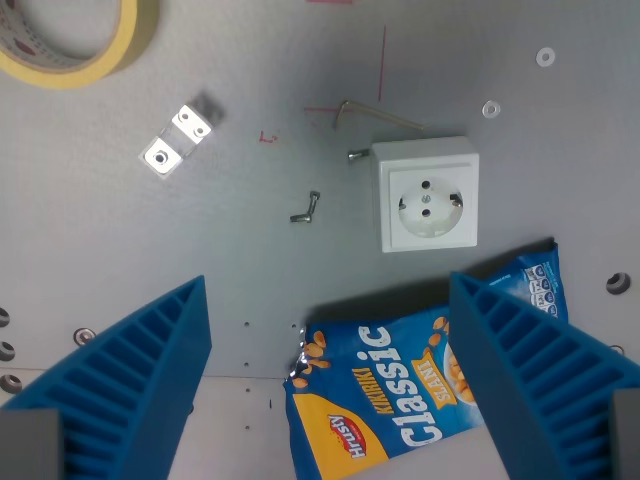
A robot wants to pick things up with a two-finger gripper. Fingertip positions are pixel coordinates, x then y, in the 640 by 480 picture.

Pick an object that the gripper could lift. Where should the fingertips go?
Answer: [[359, 195], [485, 185]]

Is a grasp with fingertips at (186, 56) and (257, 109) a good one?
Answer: No

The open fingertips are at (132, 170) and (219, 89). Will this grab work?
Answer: Yes

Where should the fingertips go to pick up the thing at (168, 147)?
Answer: [[154, 113], [206, 159]]

